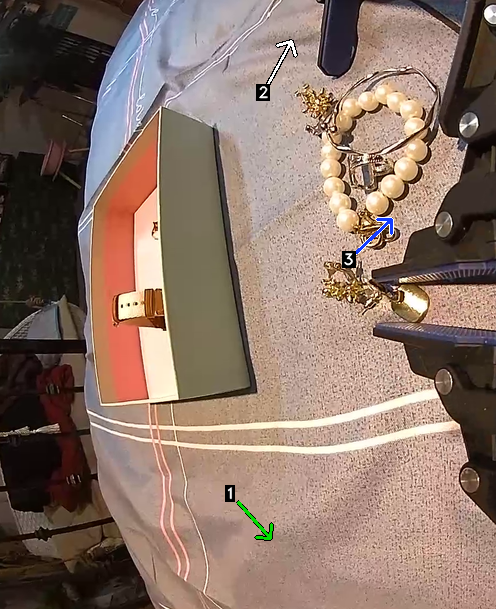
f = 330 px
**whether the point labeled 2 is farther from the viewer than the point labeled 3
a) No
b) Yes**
b) Yes

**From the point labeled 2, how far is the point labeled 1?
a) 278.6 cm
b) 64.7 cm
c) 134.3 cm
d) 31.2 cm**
d) 31.2 cm

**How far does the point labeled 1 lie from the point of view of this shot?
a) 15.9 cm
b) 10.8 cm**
a) 15.9 cm

